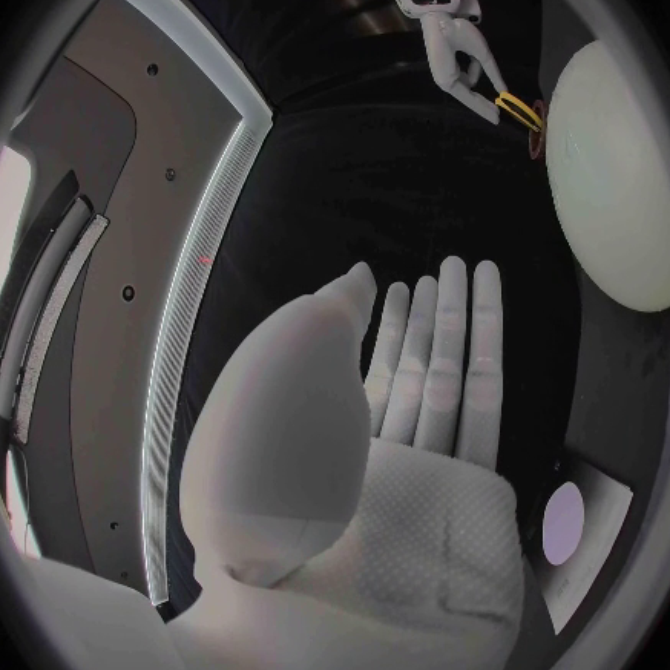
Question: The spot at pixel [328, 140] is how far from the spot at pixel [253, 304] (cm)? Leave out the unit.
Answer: 76

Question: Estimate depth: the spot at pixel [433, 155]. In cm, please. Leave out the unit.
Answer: 62

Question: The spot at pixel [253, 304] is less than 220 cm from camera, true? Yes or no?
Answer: yes

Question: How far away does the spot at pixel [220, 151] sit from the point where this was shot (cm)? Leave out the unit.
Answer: 97

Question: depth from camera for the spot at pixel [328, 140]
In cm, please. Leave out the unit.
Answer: 88

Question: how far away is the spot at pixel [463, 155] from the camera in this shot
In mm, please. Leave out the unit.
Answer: 568

